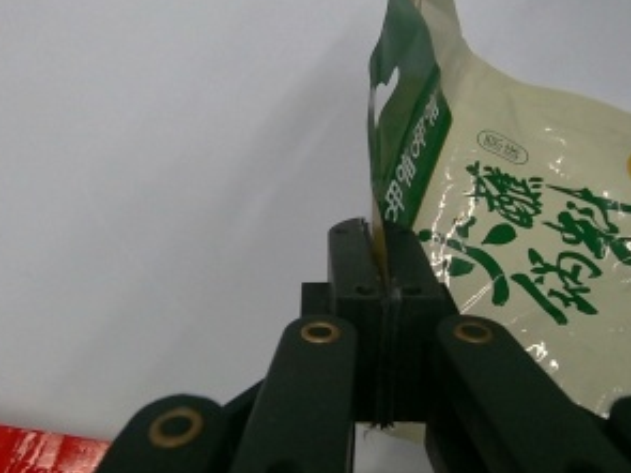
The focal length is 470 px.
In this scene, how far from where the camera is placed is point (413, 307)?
80mm

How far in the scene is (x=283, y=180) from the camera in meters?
0.169

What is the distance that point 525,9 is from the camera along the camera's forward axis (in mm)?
188

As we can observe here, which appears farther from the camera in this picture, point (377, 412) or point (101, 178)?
point (101, 178)

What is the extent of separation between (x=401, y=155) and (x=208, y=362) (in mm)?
86

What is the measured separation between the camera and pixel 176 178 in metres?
0.176

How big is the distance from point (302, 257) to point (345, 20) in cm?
11.2

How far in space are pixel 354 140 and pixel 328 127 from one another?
1.2cm

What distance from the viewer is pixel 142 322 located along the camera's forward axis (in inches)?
6.02

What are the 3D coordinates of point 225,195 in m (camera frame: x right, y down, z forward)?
(-0.033, -0.015, 0.170)

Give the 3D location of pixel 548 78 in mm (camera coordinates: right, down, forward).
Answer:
(87, -59, 172)

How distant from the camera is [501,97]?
0.171 m

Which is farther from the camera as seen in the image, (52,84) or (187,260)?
(52,84)

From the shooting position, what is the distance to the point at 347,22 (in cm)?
19.9

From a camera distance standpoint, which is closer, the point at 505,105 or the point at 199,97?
the point at 505,105

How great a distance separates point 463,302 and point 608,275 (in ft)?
0.129

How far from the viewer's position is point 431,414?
80mm

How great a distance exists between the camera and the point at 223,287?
15.4 centimetres

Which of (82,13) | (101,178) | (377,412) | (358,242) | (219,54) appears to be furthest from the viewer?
(82,13)

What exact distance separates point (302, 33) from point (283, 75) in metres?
0.025

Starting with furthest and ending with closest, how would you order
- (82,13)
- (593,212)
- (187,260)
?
1. (82,13)
2. (187,260)
3. (593,212)

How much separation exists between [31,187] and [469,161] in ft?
0.553

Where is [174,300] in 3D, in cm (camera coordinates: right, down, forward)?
(-4.7, 2.1, 15.5)
